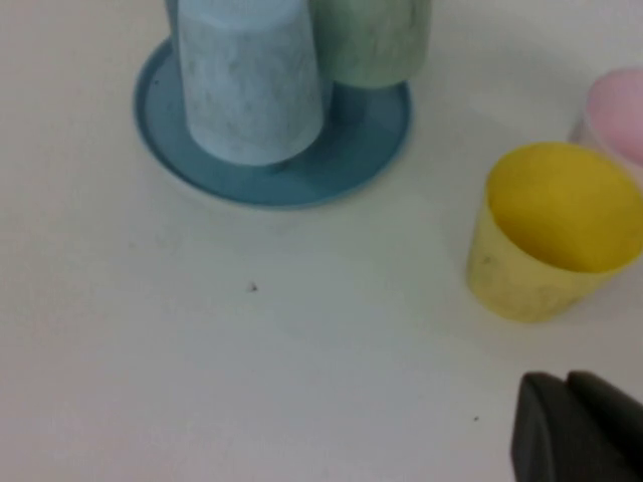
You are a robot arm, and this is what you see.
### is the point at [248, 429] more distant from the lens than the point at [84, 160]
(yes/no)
No

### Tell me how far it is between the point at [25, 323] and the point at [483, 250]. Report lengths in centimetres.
The real-world distance between the point at [25, 323] and the point at [483, 250] is approximately 24.5 centimetres.

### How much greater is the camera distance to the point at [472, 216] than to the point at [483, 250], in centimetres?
How much farther the point at [472, 216] is than the point at [483, 250] from the camera: 8.1 centimetres.

